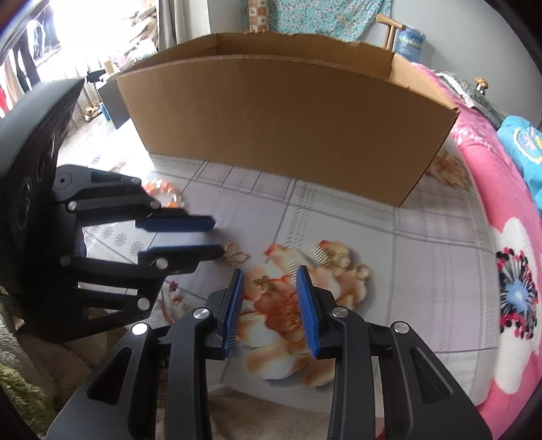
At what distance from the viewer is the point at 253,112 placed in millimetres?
139

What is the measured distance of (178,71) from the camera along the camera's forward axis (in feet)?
0.382

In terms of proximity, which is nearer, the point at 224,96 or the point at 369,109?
the point at 369,109

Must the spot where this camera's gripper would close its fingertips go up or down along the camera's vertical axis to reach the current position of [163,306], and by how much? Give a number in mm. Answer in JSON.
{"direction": "down", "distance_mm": 25}

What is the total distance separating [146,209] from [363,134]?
0.523 feet

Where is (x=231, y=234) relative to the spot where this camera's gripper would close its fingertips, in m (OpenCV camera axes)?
(-0.030, -0.029, 0.034)

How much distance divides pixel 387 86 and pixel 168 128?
193 millimetres

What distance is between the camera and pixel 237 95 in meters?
0.128

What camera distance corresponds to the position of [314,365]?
11.1cm

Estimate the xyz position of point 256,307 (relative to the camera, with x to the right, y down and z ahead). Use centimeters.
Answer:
(-0.8, 5.7, 13.4)

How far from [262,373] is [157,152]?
0.249 meters

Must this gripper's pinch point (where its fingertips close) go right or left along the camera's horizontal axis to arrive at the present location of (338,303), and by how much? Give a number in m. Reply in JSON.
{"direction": "right", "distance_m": 0.049}

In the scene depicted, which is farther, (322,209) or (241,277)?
(322,209)

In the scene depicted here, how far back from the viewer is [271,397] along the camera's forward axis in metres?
0.100

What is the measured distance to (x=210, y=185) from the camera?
0.190 m

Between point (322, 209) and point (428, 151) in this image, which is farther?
point (322, 209)

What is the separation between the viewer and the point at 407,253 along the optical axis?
5.79 inches

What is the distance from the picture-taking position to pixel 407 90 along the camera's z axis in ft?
0.273

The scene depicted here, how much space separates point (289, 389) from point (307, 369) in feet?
0.060

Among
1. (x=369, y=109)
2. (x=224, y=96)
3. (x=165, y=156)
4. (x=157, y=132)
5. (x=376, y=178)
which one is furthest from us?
(x=165, y=156)

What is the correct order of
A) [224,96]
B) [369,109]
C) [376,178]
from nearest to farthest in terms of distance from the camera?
1. [369,109]
2. [224,96]
3. [376,178]

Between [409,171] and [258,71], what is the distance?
0.436 feet

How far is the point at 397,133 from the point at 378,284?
0.363 ft

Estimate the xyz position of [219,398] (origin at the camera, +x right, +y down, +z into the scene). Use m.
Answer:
(-0.033, 0.116, 0.099)

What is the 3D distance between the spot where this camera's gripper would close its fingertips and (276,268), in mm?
20

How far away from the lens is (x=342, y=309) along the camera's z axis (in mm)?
76

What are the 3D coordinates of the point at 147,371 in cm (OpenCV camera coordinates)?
(-4.3, 5.2, 5.1)
